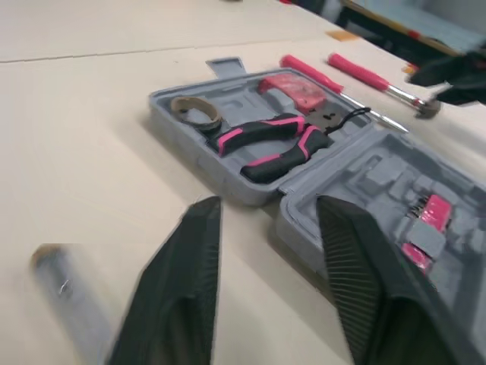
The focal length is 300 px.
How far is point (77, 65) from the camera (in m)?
0.246
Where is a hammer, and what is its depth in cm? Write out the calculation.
Position in the image: (427, 109)
Endpoints: (327, 63), (436, 113)
Apparent span = √((436 − 327)² + (113 − 63)²) = 120 px
Real span ≈ 17.0 cm
Depth = focal length × real span / apparent span = 300 × 17.0 / 120 = 42.5 cm
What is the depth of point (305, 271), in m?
0.153
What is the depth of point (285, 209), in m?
0.164
